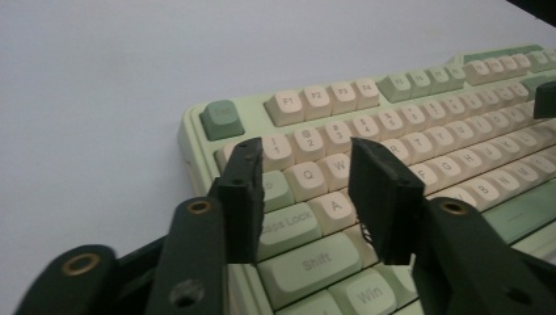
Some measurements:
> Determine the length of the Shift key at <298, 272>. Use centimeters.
3.9
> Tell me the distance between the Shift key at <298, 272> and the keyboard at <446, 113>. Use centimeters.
14.9
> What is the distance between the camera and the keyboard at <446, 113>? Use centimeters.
18.7
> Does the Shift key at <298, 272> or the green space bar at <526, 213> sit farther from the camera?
green space bar
